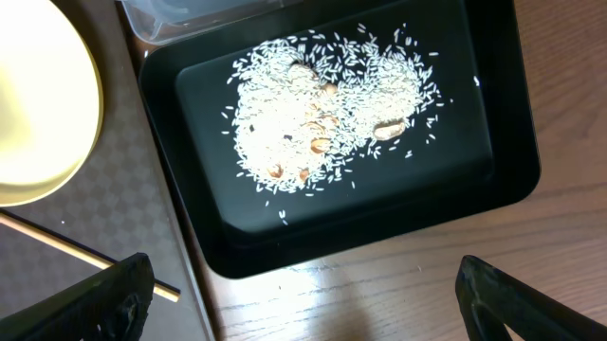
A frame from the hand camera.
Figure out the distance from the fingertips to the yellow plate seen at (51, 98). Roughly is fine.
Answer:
approximately 28 centimeters
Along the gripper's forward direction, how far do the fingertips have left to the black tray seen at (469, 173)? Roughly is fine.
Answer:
approximately 18 centimeters
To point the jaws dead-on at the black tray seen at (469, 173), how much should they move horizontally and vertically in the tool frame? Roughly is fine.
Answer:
15 centimeters to the right, then 5 centimeters down
